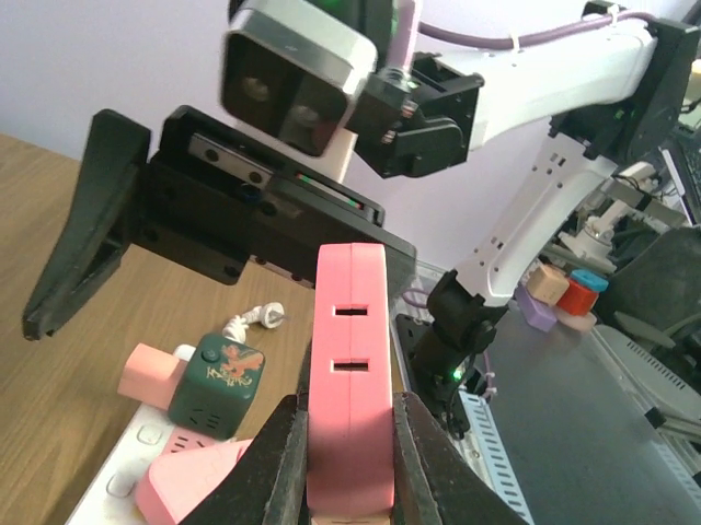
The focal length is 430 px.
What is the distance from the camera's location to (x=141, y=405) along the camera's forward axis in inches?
13.43

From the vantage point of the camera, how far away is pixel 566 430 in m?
0.627

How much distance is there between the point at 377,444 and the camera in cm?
8.0

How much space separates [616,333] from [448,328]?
0.907 metres

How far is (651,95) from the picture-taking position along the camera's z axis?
0.350 m

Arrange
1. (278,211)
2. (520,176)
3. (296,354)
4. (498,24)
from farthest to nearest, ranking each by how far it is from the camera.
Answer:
1. (520,176)
2. (498,24)
3. (296,354)
4. (278,211)

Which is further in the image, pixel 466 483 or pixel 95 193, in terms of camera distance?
pixel 95 193

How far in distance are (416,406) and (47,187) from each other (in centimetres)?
64.7

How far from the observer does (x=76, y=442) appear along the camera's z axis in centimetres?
33.0

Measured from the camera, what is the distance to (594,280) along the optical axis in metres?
0.914

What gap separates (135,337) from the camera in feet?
1.423

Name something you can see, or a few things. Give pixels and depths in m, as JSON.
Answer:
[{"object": "pink plug", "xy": [351, 373], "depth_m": 0.086}]

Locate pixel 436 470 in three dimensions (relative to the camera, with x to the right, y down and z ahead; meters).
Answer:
(0.013, 0.029, 0.061)

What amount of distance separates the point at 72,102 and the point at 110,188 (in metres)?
0.652

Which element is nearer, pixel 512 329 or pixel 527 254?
pixel 527 254

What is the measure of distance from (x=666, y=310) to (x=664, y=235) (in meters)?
0.347

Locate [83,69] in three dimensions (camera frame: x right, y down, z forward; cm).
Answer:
(-39.1, -29.2, 62.7)

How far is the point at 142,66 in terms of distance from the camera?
63.2 cm
